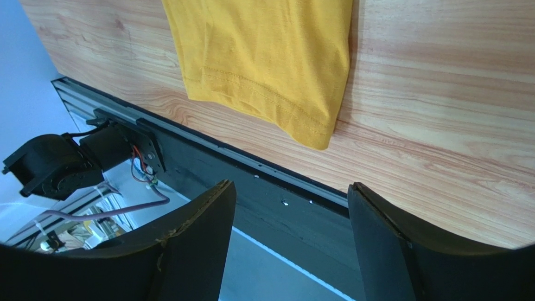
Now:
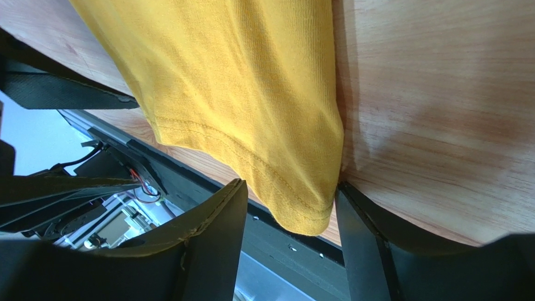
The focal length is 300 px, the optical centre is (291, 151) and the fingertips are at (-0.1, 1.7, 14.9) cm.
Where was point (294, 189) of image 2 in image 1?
[309, 113]
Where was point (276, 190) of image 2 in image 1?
[294, 116]
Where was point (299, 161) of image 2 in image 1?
[316, 89]
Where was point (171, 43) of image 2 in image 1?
[237, 8]
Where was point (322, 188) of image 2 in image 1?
[330, 106]
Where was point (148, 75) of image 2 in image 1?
[203, 36]
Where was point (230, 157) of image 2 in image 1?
[257, 100]
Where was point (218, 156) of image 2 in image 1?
[246, 102]
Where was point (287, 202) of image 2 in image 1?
[303, 122]
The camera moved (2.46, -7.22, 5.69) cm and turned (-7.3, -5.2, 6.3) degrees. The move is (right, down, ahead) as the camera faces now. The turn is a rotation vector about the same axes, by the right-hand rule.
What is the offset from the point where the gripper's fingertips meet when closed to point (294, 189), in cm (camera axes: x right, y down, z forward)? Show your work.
Match in image 1: (309, 113)
Lens distortion: small
With the camera's turn undone = (309, 113) rotated by (7.3, 5.2, -6.3) degrees = (331, 69)
Shift in y = 69 - 189 = -120 px
Pixels from centre = 69 - 151 = -82 px
Depth = (focal length * move down - pixels from centre * move ahead) / shift = (300 * (-7.22) - (-82) * 5.69) / (-120) = (-2166 - (-466.58)) / (-120) = -1699.42 / (-120) = 14.2 cm
Right of the camera = (x - centre x) * depth / focal length = (294 - 291) * 14.2 / 300 = 0.1 cm
Down from the camera = (y - centre y) * depth / focal length = (189 - 151) * 14.2 / 300 = 1.8 cm
From the fingertips = (right, down, depth) - fingertips = (0.1, 1.8, 14.2) - (-0.1, 1.7, 14.9) = (0.2, 0.1, -0.7) cm
Between the fingers? yes
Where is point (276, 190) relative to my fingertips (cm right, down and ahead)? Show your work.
Match in image 1: (294, 116)
Lens distortion: small
With the camera's turn undone = (294, 116) rotated by (7.3, 5.2, -6.3) degrees = (316, 75)
Shift in y = 75 - 190 = -115 px
Pixels from centre = 75 - 151 = -76 px
Depth = (focal length * move down - pixels from centre * move ahead) / shift = (300 * (-7.22) - (-76) * 5.69) / (-115) = (-2166 - (-432.44)) / (-115) = -1733.56 / (-115) = 15.1 cm
Right of the camera = (x - centre x) * depth / focal length = (276 - 291) * 15.1 / 300 = -0.8 cm
Down from the camera = (y - centre y) * depth / focal length = (190 - 151) * 15.1 / 300 = 2.0 cm
From the fingertips = (right, down, depth) - fingertips = (-0.8, 2.0, 15.1) - (-0.1, 1.7, 14.9) = (-0.7, 0.3, 0.2) cm
Between the fingers? yes
